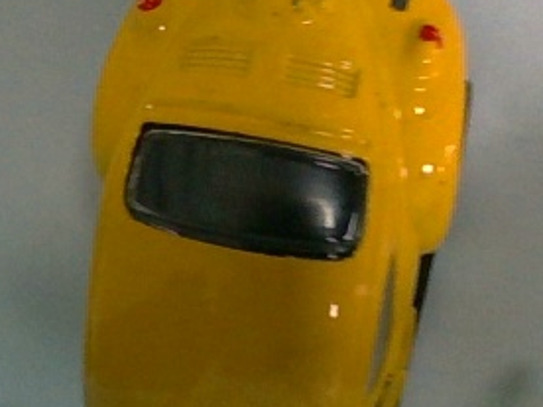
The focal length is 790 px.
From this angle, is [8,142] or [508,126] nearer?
[508,126]

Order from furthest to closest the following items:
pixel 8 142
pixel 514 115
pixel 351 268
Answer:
pixel 8 142, pixel 514 115, pixel 351 268

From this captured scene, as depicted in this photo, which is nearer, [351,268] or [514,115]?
[351,268]

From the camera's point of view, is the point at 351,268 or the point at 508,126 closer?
the point at 351,268

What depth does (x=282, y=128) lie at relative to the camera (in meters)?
0.076

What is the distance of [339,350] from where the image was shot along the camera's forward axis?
0.079m

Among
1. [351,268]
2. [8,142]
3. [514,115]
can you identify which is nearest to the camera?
[351,268]

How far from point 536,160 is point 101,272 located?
5.9cm

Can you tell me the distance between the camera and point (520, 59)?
0.100 meters

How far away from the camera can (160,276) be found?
8.1cm

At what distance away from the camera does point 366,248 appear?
78mm

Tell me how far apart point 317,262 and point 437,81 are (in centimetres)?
2.4

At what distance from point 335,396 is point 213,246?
0.065 feet

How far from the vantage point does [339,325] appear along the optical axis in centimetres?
7.9

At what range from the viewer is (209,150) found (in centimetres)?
7.7

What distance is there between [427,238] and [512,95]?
2.5 cm

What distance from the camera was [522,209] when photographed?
0.110 meters

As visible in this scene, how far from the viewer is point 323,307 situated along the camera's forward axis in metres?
0.078

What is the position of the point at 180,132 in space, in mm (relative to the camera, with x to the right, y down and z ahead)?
(-9, -7, 78)

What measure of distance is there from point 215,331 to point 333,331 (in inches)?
0.47

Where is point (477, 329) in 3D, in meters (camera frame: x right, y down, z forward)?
(0.030, 0.019, 0.120)

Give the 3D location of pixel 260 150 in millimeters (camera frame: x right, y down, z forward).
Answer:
(-1, -5, 76)

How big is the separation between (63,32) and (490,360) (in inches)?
3.20
